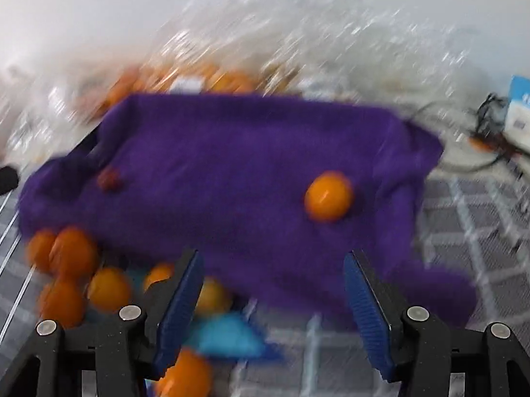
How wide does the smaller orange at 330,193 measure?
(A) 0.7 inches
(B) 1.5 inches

B

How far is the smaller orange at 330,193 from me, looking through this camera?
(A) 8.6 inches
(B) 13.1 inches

A

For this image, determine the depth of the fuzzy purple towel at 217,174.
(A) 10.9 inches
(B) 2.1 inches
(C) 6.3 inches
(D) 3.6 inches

A

